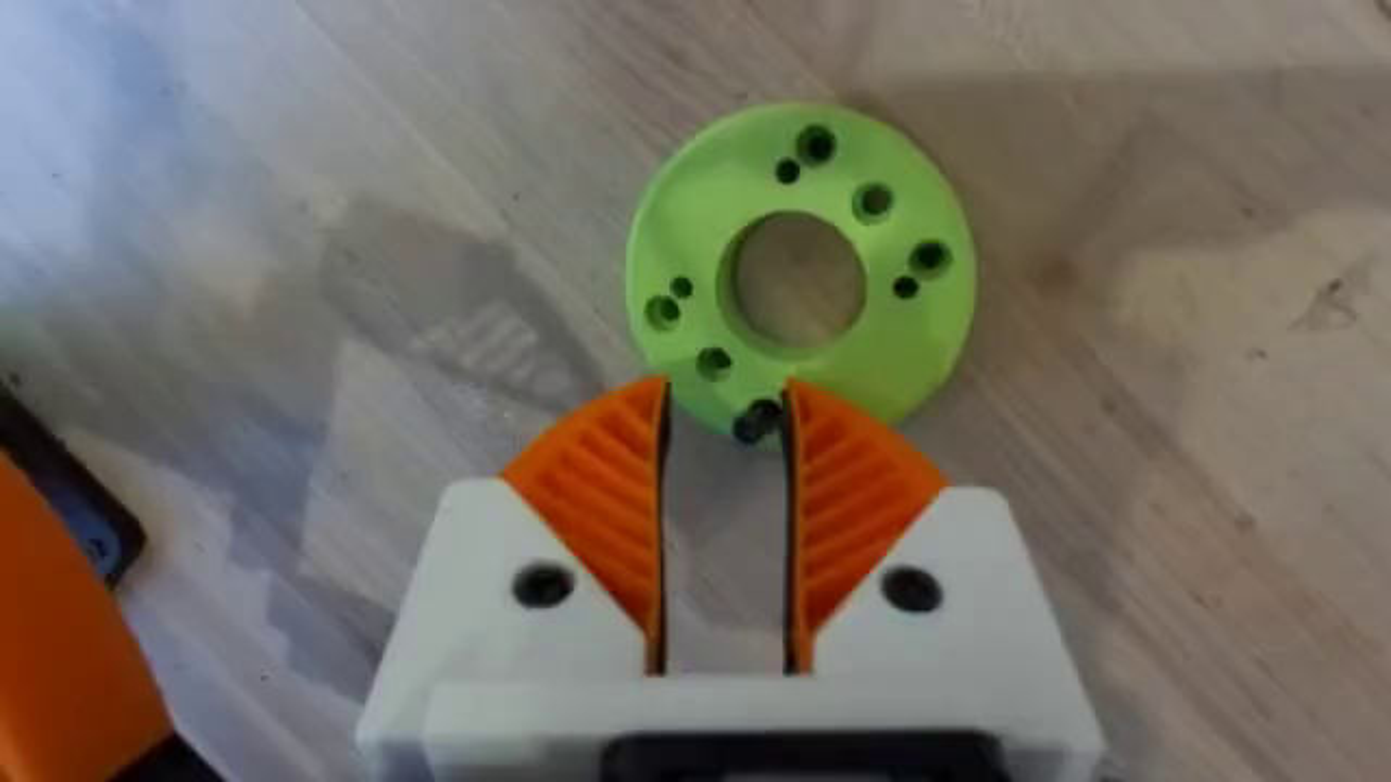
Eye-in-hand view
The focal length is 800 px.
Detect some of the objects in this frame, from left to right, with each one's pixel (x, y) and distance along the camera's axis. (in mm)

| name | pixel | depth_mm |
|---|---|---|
| black plastic part | [107, 533] | 286 |
| black plastic part | [759, 420] | 211 |
| green ring | [903, 218] | 191 |

